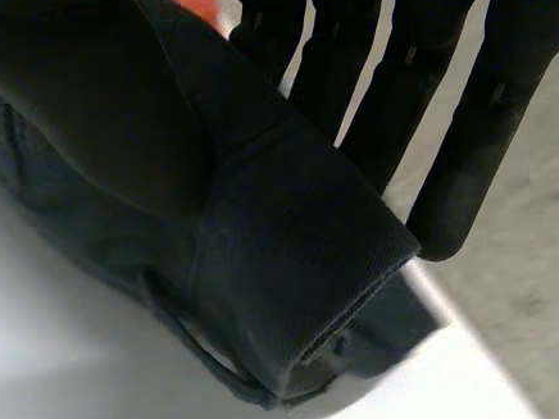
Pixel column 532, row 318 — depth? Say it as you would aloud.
fifty-seven centimetres
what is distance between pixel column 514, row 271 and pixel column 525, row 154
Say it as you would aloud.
fourteen centimetres
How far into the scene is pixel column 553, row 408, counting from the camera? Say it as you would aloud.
fifty-six centimetres
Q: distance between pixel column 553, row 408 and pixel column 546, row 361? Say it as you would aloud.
five centimetres
